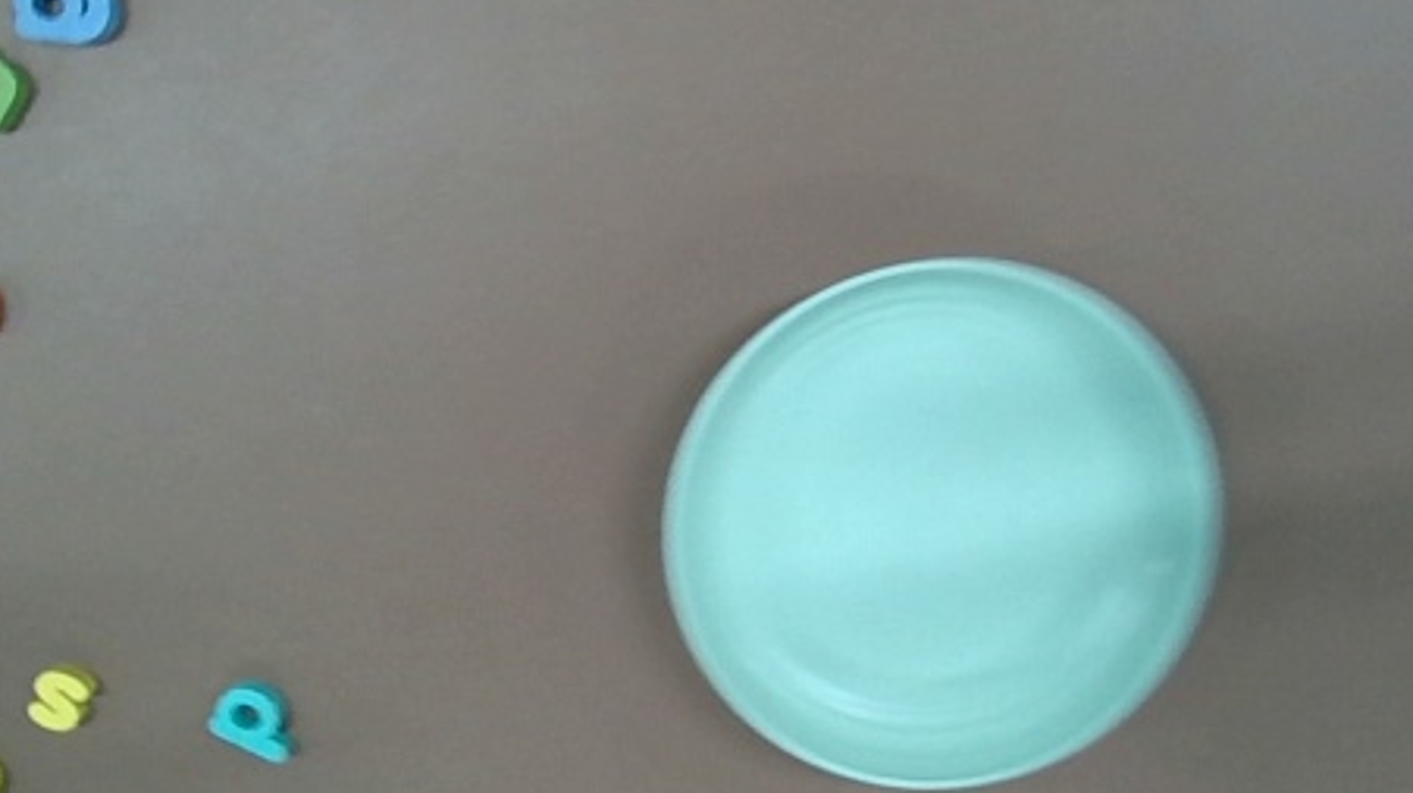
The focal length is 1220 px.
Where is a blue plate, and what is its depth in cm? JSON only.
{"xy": [941, 521], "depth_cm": 46.0}
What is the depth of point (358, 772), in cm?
48.6
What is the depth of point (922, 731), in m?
0.472
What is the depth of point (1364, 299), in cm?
44.8
